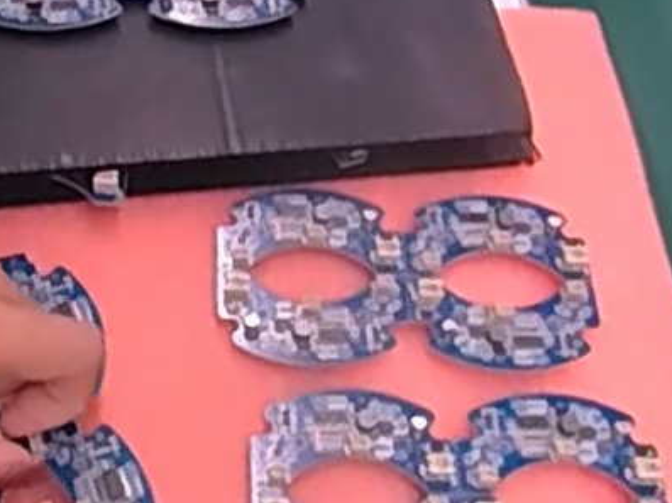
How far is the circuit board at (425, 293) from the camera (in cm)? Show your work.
Opposite edges: (214, 276), (592, 283)
Actual size ≈ 13.1 cm
Apparent size = √((592 - 214)² + (283 - 276)²) = 378 px
Focal length ≈ 1200 px
Distance from the camera = focal length · actual size / apparent size = 1200 · 13.1 / 378 = 41.6 cm
